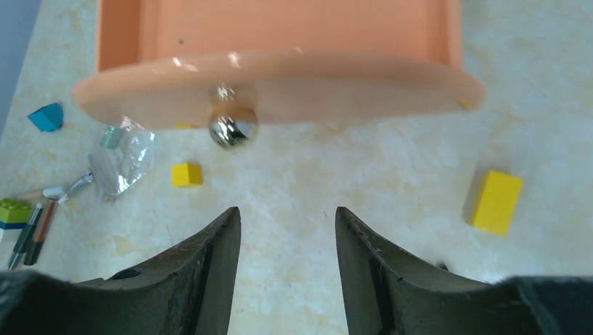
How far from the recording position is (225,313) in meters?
0.113

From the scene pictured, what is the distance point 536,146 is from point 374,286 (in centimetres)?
27.6

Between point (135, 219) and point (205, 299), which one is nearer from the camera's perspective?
point (205, 299)

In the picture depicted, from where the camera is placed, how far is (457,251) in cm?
28.2

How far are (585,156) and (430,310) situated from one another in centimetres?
30.8

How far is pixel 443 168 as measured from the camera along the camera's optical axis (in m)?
0.295

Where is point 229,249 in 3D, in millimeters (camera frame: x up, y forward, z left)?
(-31, 118, 25)

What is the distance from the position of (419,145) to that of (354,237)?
0.748 ft

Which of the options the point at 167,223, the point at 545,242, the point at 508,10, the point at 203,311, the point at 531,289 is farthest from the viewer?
the point at 167,223

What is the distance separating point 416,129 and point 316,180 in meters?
0.113

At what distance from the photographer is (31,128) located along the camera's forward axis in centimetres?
50.5

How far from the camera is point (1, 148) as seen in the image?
524 mm

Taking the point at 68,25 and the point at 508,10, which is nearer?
the point at 508,10

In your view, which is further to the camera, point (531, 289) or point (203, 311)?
point (203, 311)

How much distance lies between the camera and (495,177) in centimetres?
25.8

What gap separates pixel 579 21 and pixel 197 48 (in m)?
0.325

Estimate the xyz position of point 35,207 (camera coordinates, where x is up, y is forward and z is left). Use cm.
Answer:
(-5.9, 45.7, 38.7)

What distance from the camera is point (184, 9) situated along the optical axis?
7.64 inches

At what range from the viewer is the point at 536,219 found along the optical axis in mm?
265

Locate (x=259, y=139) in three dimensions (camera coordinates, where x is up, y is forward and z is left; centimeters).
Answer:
(3.2, 36.3, 4.3)

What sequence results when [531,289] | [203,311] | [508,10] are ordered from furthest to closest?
[508,10], [203,311], [531,289]

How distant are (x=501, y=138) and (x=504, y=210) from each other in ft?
0.229

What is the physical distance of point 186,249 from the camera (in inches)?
3.64
